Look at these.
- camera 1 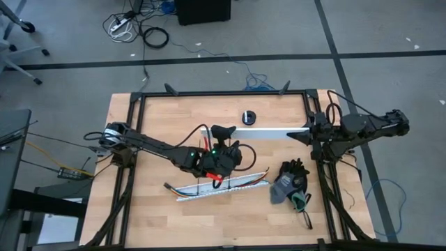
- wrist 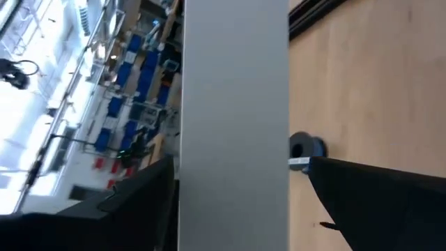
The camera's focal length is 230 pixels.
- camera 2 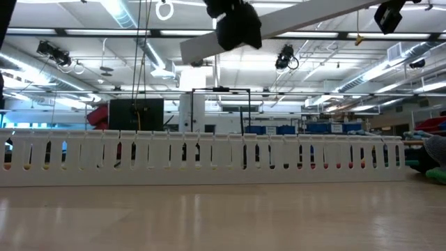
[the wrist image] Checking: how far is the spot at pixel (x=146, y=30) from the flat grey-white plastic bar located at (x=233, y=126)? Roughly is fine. 4.0m
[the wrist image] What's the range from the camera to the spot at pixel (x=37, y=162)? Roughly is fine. 3.1m
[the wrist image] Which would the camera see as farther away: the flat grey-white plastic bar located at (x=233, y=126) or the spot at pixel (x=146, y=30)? the spot at pixel (x=146, y=30)
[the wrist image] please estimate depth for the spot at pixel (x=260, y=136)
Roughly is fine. 0.1m
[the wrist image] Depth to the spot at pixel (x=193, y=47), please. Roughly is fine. 0.1m
